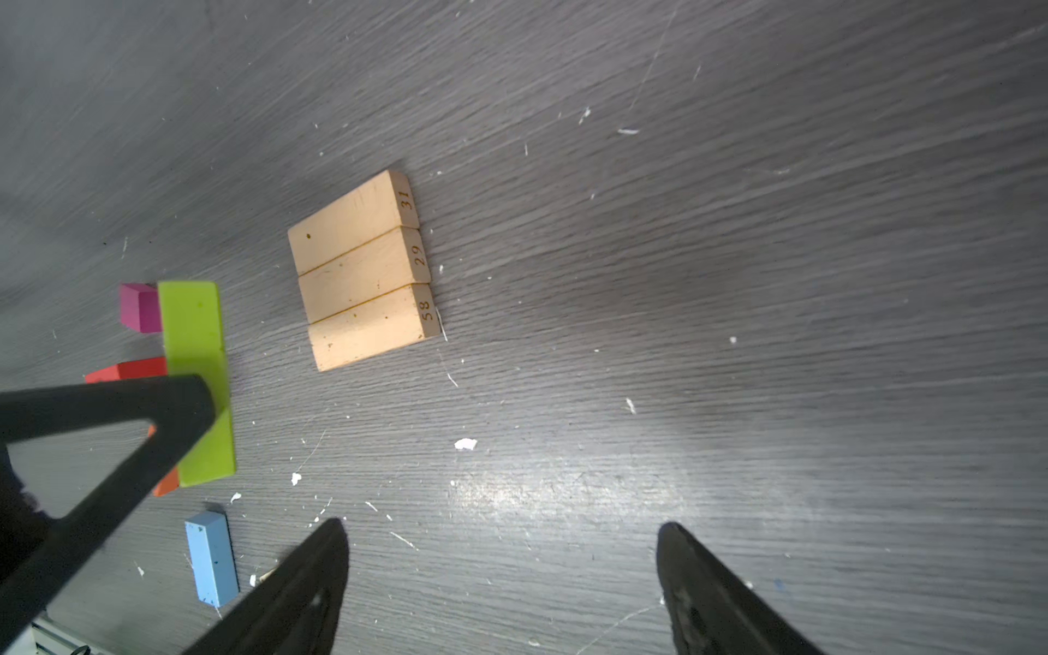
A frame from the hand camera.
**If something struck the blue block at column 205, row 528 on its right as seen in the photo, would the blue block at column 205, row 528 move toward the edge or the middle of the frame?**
the edge

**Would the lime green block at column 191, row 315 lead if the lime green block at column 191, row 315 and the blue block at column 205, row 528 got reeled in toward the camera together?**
yes

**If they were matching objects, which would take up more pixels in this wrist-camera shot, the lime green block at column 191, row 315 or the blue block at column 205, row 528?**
the lime green block

